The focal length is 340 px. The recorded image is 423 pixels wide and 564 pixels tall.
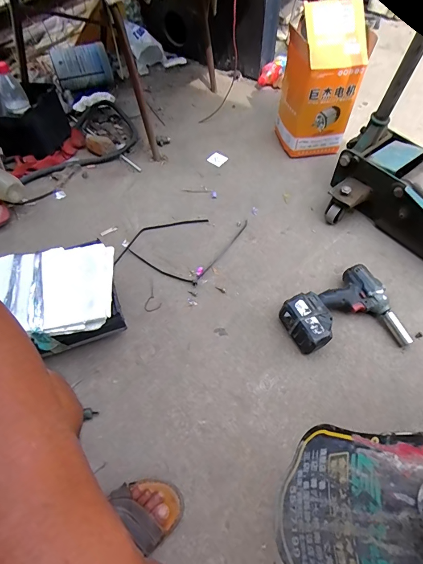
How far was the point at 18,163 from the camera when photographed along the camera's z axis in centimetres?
103.2

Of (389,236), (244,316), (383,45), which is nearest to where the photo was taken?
(244,316)

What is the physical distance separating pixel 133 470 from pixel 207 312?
33.5 cm

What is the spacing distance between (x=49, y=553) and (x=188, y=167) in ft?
3.248

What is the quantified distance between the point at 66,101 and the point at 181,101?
0.399 metres

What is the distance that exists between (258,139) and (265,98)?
18.7cm

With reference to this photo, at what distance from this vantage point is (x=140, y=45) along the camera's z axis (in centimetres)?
123.8

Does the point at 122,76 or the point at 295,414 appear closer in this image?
the point at 295,414

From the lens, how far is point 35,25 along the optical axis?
1.300 metres

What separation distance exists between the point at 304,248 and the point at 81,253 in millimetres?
520

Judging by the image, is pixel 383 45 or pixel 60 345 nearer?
pixel 60 345

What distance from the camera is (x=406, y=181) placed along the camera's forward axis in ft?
2.544

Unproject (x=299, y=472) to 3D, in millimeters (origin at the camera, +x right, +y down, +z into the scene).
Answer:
(116, 251, 445)

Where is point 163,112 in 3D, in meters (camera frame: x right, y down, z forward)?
(-0.159, -0.569, 1.160)

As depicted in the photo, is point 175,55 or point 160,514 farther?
point 175,55

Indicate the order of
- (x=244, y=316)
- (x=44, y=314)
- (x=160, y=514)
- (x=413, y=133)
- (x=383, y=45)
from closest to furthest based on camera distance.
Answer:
(x=160, y=514) < (x=44, y=314) < (x=244, y=316) < (x=413, y=133) < (x=383, y=45)

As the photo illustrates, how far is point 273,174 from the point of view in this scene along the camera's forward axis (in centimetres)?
100.1

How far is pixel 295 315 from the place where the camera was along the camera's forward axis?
68.5 cm

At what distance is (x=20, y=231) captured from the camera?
0.905 meters

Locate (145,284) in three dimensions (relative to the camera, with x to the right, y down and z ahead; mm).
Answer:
(-152, 6, 808)

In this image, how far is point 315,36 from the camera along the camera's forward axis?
80.6 cm

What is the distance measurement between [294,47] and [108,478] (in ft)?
3.414

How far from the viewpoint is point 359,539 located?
349 millimetres
